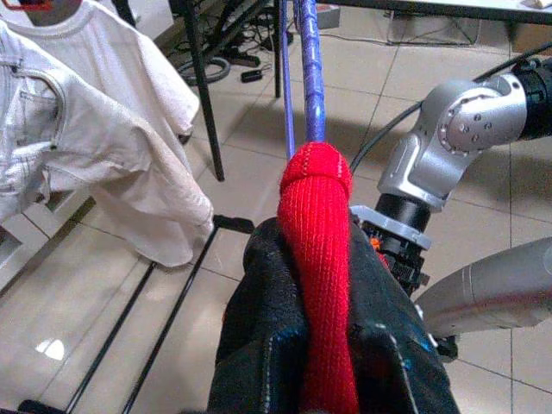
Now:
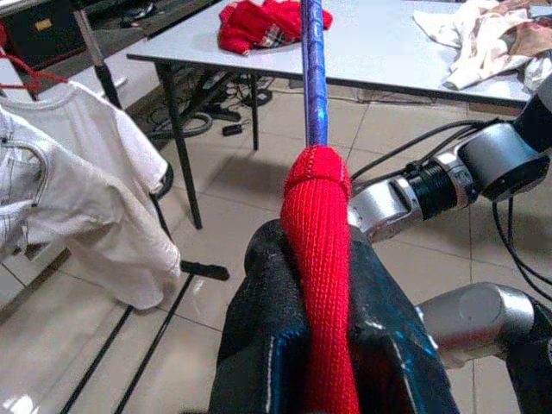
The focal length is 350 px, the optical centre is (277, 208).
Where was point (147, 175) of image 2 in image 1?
[177, 114]
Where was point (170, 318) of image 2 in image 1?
[194, 275]
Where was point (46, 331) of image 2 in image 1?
[71, 285]
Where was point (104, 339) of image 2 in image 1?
[131, 293]
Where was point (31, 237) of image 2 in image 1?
[53, 184]
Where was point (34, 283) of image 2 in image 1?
[58, 235]
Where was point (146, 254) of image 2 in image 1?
[176, 207]
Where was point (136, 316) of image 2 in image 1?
[162, 274]
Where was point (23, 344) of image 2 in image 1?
[50, 297]
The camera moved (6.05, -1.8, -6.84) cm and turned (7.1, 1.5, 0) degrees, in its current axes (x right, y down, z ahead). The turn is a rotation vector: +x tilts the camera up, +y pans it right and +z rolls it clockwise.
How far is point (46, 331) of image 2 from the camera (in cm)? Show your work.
Match in image 1: (71, 285)
Lens distortion: small
Without the rotation = (71, 285) rotated by (-7.1, -1.5, 0) degrees = (51, 334)
Shift in x = 51 − 46 = 5 px, too small to triangulate
Depth by eye ≈ 103.0 cm
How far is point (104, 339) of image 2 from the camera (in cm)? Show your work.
Match in image 1: (131, 293)
Lens distortion: small
Without the rotation = (131, 293) rotated by (-7.1, -1.5, 0) degrees = (114, 342)
Shift in x = 114 − 104 = 10 px
Pixels from centre = 114 − 277 = -163 px
Depth = (focal length × move right − pixels from centre × move ahead) ÷ shift = (350 × 6.05 − (-163) × (-6.84)) ÷ 10 = (2117.5 − 1114.92) ÷ 10 = 1002.58 ÷ 10 = 100.3 cm
